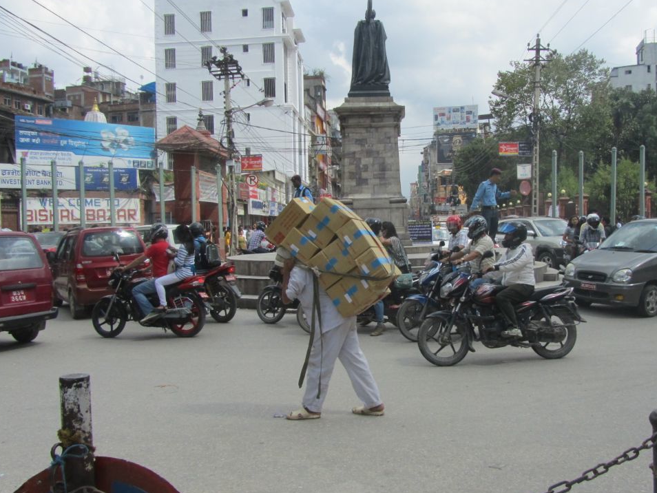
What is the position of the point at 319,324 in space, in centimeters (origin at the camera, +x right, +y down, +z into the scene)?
(-8, 67, 610)

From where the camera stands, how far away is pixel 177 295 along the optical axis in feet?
37.1

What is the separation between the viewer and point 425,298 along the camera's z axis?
9877 mm

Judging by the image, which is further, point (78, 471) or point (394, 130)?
point (394, 130)

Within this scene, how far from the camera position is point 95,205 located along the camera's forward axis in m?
35.1

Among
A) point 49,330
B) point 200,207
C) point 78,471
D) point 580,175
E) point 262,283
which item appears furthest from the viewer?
point 200,207

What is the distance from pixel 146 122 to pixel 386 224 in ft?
216

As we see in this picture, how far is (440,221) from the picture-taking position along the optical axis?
123 feet

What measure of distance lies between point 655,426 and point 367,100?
16581 mm

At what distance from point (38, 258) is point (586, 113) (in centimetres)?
5034

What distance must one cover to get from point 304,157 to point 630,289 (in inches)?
2724

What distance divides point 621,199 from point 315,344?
42.2 metres

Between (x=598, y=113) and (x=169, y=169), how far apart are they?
3197 centimetres

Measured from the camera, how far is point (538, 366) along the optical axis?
844 cm

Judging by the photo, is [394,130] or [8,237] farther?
[394,130]

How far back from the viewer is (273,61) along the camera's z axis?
69.6 meters

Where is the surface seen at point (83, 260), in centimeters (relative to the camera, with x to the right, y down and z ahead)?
(-465, 27, 1373)

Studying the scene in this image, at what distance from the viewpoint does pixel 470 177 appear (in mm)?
73229

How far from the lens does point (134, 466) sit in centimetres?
272

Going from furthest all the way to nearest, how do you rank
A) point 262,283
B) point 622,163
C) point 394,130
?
1. point 622,163
2. point 394,130
3. point 262,283

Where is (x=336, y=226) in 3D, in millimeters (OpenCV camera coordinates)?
(68, -170, 5986)

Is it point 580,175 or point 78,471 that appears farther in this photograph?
point 580,175

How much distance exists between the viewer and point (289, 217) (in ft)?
20.2
